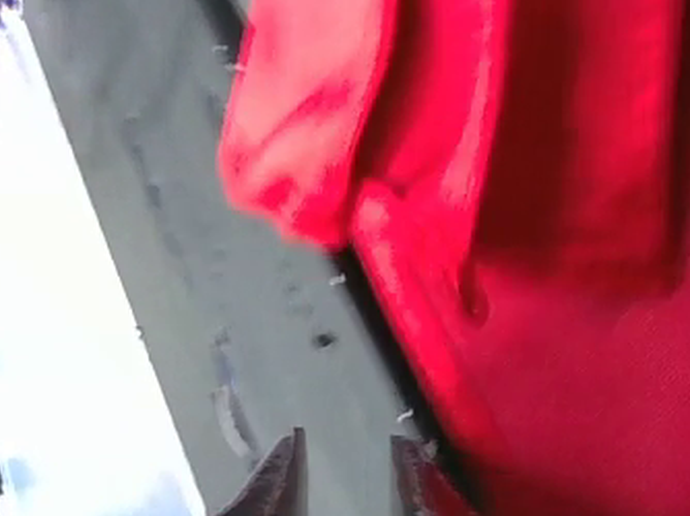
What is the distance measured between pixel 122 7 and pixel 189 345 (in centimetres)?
10.8

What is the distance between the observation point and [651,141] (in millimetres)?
105

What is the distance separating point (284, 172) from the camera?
0.452ft

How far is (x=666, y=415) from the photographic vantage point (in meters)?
0.109

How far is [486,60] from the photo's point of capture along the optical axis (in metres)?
0.108

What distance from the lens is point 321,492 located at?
19.0 centimetres

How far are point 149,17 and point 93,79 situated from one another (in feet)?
0.179

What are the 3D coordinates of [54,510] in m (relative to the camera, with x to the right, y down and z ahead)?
(-0.170, 0.148, 0.460)

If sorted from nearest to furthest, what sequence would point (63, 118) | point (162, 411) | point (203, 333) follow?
point (203, 333) < point (162, 411) < point (63, 118)

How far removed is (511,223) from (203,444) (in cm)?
16.1

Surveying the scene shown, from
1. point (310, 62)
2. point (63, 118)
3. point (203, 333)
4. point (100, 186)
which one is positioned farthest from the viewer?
point (63, 118)

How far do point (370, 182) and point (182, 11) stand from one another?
125 mm

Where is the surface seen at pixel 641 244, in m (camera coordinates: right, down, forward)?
(0.040, -0.002, 0.109)

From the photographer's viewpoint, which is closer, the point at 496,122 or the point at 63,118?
the point at 496,122

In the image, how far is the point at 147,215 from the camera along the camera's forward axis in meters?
0.264

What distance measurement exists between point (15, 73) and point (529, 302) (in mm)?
336

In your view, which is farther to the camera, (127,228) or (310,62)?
(127,228)

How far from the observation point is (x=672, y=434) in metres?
0.109

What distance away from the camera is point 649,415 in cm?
11.2

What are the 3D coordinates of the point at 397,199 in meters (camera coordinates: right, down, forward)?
(0.008, -0.009, 0.126)

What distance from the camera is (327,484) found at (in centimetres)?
18.7

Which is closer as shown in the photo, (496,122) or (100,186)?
(496,122)
